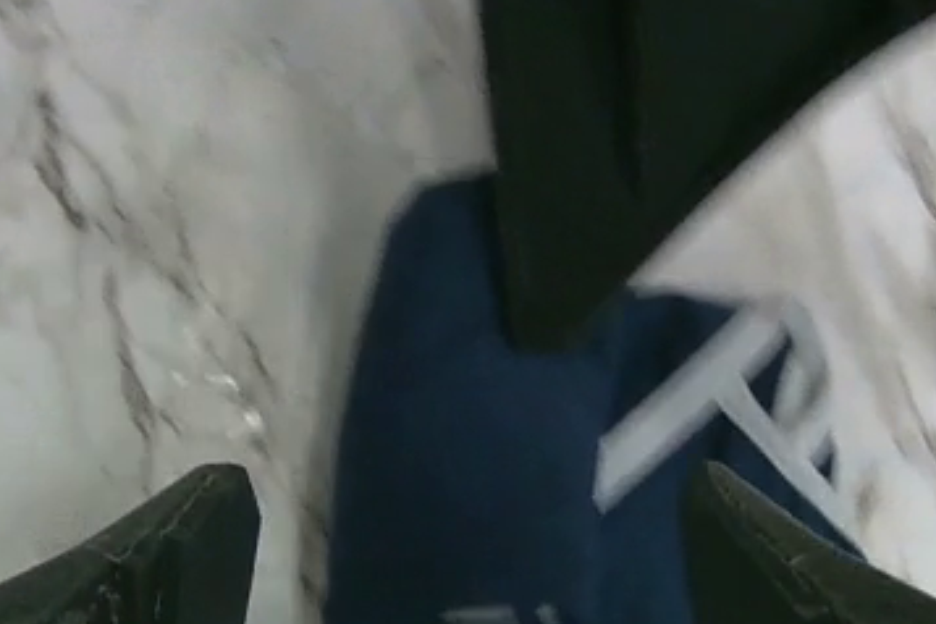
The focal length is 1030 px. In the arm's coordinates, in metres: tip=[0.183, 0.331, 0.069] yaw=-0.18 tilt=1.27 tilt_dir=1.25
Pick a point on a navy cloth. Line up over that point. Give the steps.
Navy cloth: pixel (465, 460)
Where the gripper would land: (404, 531)
Error right in the image ~ 0.009 m
Error up in the image ~ 0.012 m
Image right, in the arm's axes = (cos(yaw), sin(yaw)) = (cos(-0.18), sin(-0.18)) = (0.984, -0.179)
Image up, in the arm's axes = (-sin(yaw), cos(yaw)) = (0.179, 0.984)
Move = error right * image right + error up * image up = 0.009 * (0.984, -0.179) + 0.012 * (0.179, 0.984) = (0.011, 0.010) m
Goal = tip + move = (0.183, 0.331) + (0.011, 0.010) = (0.194, 0.341) m
Length of the move = sqrt(0.011**2 + 0.010**2) = 0.015 m
Lined up to begin with (within 0.02 m)? 0.015 < 0.02, so yes
